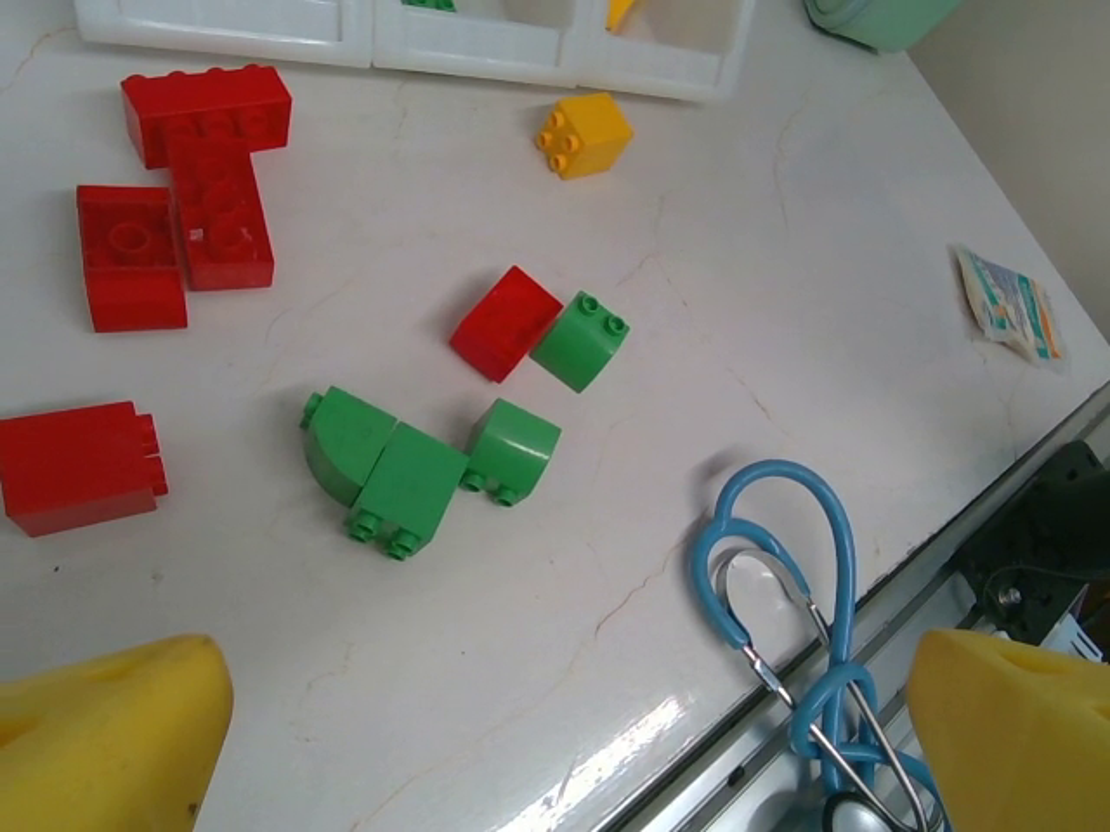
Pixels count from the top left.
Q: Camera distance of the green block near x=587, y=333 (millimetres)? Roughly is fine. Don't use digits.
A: three hundred twenty-seven millimetres
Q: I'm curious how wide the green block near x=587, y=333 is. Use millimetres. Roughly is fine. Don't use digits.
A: thirty-two millimetres
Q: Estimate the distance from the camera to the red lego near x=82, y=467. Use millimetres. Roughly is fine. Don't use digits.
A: two hundred sixteen millimetres
